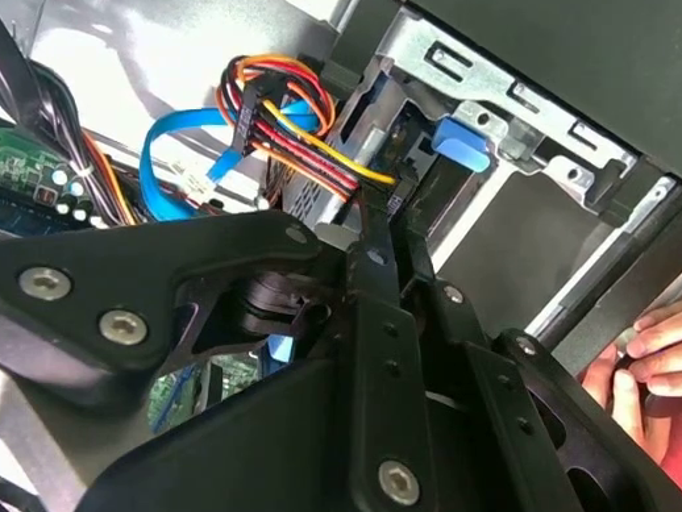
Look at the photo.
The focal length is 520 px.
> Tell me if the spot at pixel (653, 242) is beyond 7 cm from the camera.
Yes
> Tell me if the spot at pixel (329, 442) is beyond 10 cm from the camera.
No
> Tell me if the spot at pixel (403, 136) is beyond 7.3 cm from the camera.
Yes
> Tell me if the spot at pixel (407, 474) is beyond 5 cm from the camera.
Yes
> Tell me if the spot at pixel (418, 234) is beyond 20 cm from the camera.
No
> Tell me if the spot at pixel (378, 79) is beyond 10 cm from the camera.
Yes
